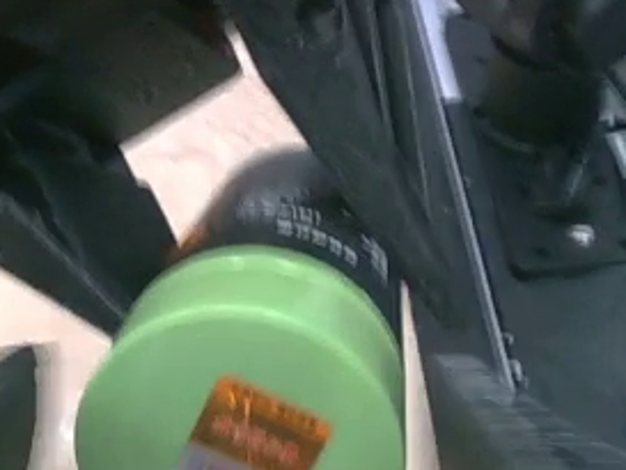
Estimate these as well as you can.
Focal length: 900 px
Which is farther away in this picture, pixel (253, 1) or pixel (198, 182)? -> Pixel (198, 182) is the farther one.
Tell me how far it is between pixel (106, 120) and pixel (111, 450). Roughly is fine. -> I get 4 inches.
whats closer to the camera pixel (503, 237) or pixel (381, 306) -> That's pixel (381, 306).
What's the straight distance from pixel (159, 326) over to pixel (503, 237)? Roughly is fine. -> Roughly 13 inches.
Give me the range from the camera to pixel (106, 120). Roughly is fine. -> Approximately 8 inches.
How far does the camera sit from pixel (159, 326)? Roughly is fine. -> About 5 inches.
